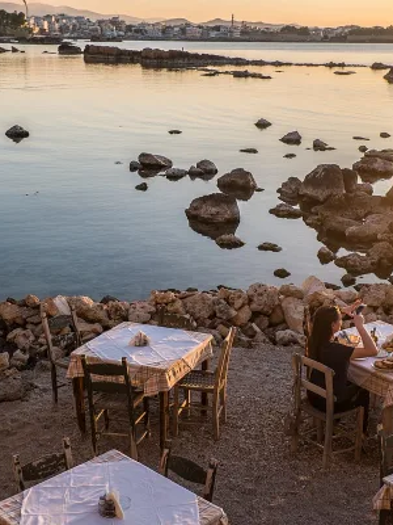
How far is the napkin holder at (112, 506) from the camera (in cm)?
457.8
